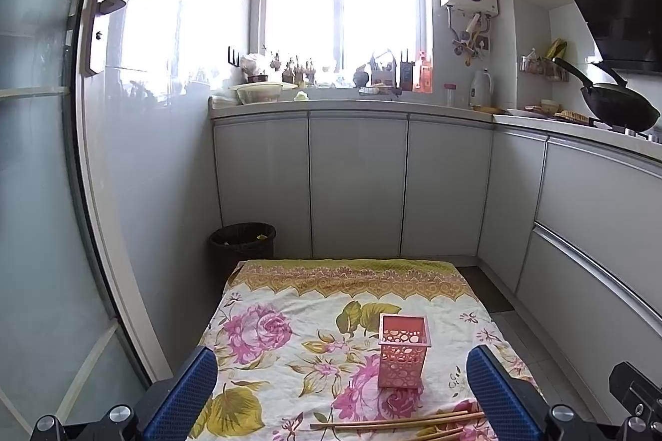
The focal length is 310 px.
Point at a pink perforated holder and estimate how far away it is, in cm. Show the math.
Pixel: (406, 346)
Edges: (380, 350), (425, 351)
Size in pixels = √((425 - 380)² + (351 - 350)²) = 45 px
Actual size ≈ 6.8 cm
Distance from the camera = focal length · actual size / size in pixels = 310 · 6.8 / 45 = 46.8 cm
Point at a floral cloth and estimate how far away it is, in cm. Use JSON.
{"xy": [298, 353], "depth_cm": 54.9}
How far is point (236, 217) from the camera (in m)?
1.286
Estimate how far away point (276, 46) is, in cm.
150.7
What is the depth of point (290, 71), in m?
1.502
